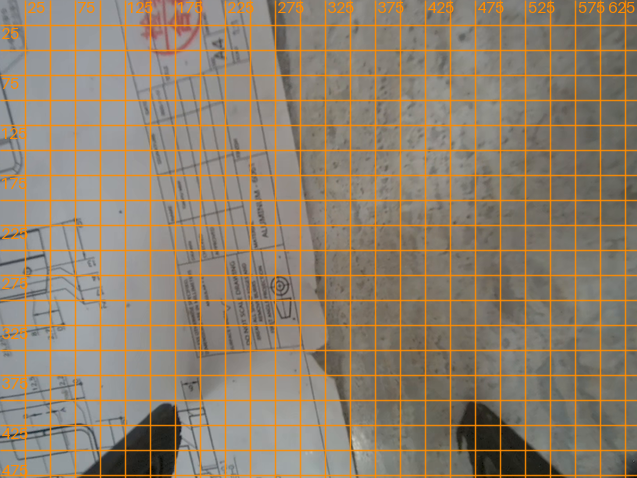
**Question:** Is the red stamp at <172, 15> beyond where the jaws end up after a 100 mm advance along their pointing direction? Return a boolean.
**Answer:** false

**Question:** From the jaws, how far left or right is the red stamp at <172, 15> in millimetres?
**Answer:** 45 to the left

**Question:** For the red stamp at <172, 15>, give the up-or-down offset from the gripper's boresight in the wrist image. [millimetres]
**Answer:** 105 up

